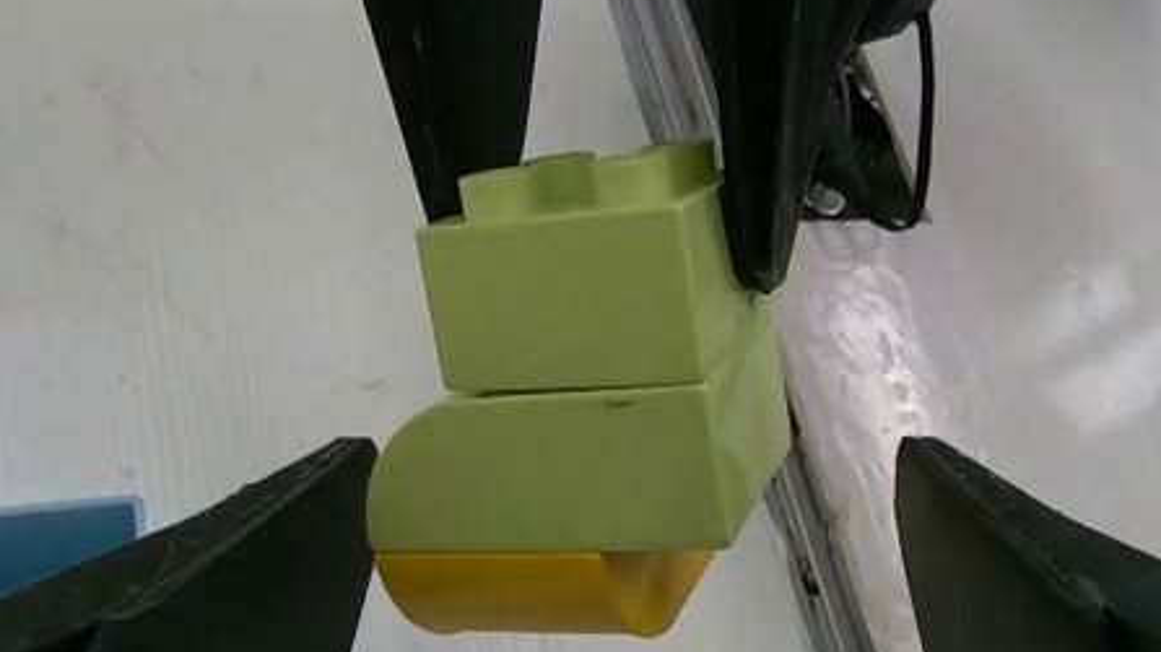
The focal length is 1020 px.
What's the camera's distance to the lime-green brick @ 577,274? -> Roughly 10.9 centimetres from the viewpoint.
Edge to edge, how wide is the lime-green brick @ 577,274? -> 3.4 centimetres wide.
